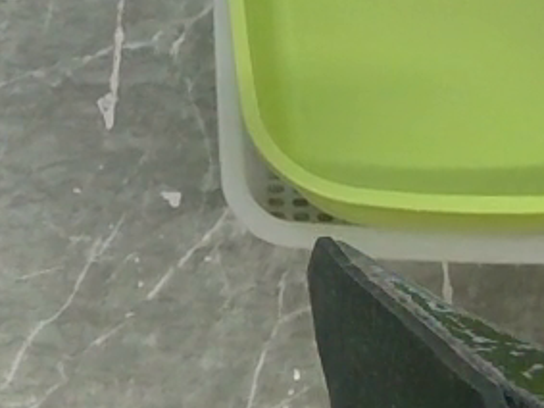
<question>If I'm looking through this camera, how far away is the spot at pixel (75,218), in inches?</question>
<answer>roughly 21.0 inches</answer>
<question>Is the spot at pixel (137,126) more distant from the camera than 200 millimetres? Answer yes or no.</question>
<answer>yes</answer>
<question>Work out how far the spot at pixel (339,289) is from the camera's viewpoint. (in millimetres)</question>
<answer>roughly 134 millimetres</answer>
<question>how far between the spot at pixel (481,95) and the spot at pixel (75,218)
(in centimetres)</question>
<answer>roughly 26.0 centimetres</answer>
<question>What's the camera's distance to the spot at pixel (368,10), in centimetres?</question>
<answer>roughly 53.9 centimetres</answer>
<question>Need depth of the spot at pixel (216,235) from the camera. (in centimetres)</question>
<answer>roughly 55.0 centimetres</answer>
